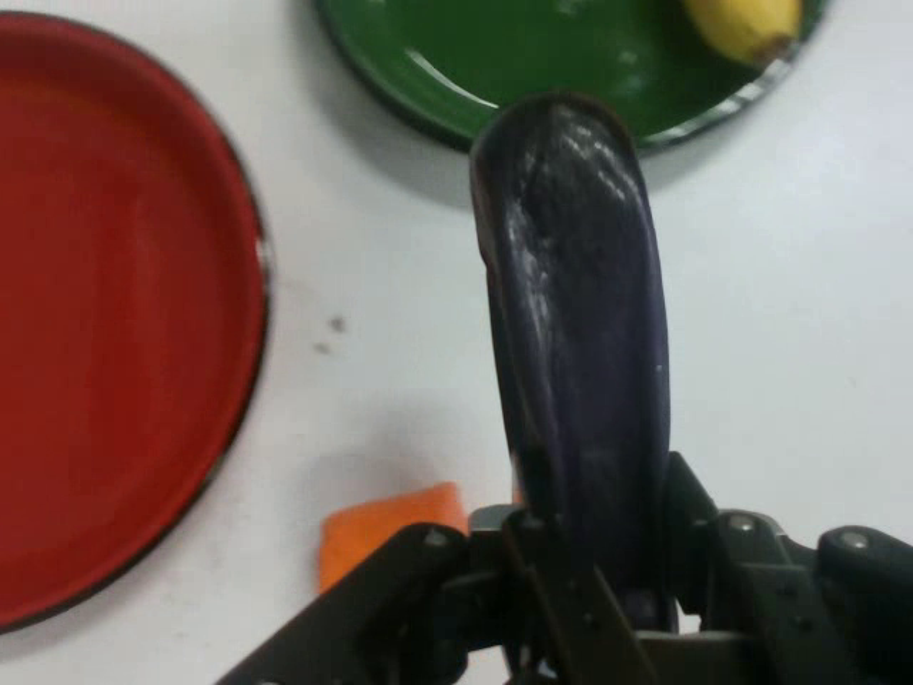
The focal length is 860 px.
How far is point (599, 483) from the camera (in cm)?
15.9
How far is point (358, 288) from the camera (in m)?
0.36
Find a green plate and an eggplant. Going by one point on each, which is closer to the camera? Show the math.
Green plate: pixel (527, 63), depth ≈ 37.2 cm
Eggplant: pixel (578, 327), depth ≈ 16.0 cm
Comparison: 16.0 < 37.2
Closer: eggplant
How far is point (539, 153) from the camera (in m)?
0.16
